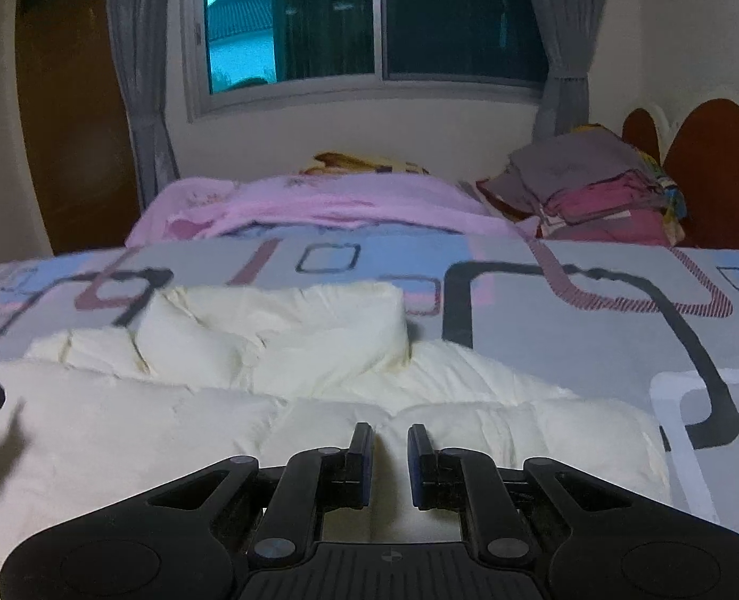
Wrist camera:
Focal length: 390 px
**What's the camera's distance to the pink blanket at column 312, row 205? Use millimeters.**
633

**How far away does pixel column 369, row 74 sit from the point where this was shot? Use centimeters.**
152.6

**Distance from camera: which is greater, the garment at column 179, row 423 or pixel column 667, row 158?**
pixel column 667, row 158

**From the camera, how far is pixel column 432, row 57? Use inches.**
58.2

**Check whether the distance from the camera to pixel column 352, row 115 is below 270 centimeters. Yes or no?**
yes

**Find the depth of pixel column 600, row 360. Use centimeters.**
27.1

